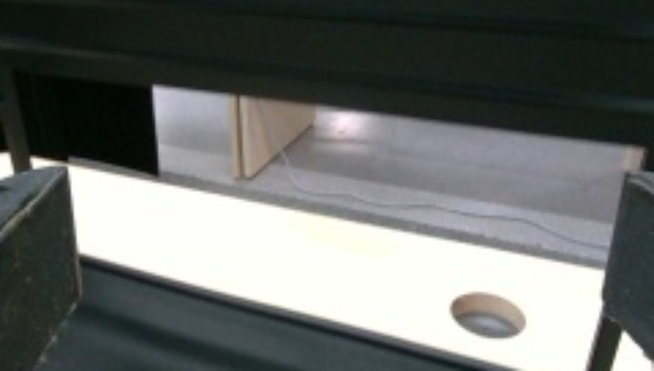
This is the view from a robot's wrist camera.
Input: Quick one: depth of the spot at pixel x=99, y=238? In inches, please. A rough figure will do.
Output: 18 inches
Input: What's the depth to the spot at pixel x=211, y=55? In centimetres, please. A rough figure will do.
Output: 27 centimetres
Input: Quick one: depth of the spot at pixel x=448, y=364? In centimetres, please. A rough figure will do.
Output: 35 centimetres
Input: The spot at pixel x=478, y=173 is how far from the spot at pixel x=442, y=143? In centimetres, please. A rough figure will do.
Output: 24 centimetres
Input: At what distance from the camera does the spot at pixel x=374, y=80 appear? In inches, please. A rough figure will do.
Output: 10 inches
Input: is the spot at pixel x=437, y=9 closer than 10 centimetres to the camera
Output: nope
